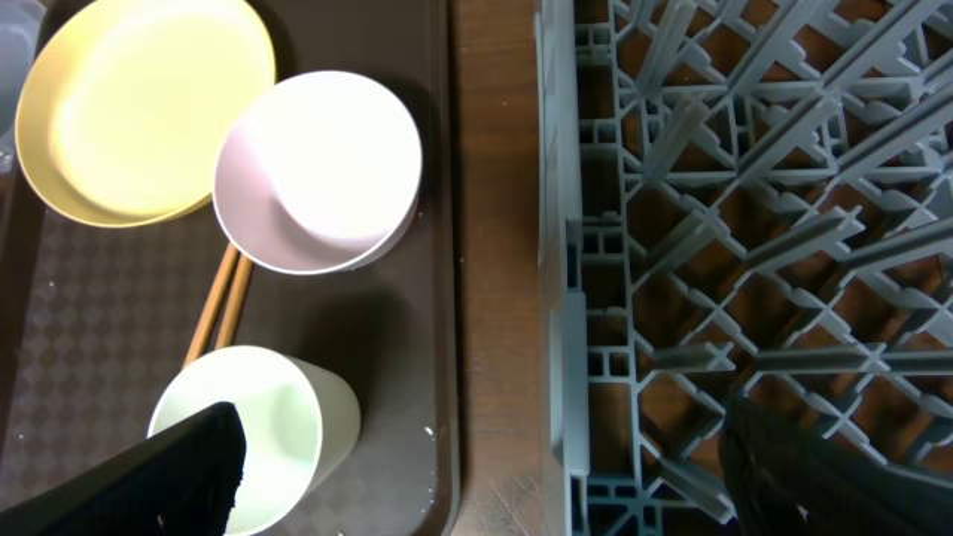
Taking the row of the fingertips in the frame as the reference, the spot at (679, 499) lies below it.
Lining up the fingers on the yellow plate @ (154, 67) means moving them 22.9 centimeters to the left and 5.8 centimeters up.
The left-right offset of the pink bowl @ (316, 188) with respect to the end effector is 9.9 centimeters to the left.
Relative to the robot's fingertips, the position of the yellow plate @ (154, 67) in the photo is higher.
